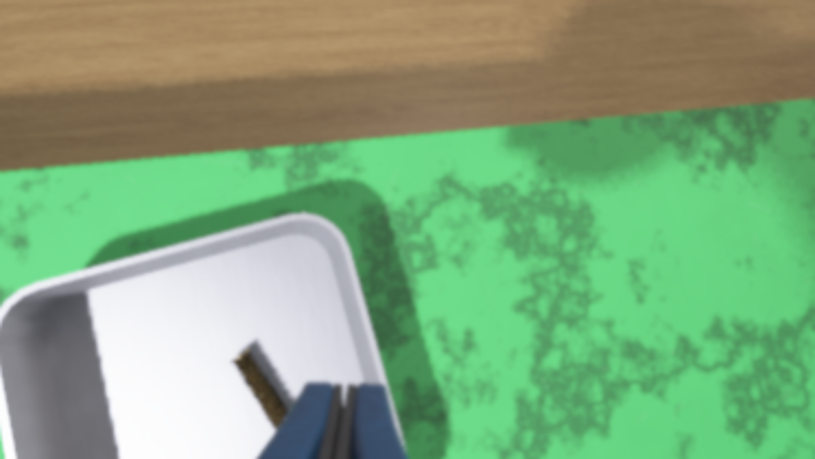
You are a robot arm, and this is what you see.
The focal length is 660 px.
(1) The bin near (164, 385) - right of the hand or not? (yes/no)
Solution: No
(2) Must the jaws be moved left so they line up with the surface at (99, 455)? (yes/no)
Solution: Yes
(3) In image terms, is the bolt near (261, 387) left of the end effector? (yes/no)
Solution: Yes
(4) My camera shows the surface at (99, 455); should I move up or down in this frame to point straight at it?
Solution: Down
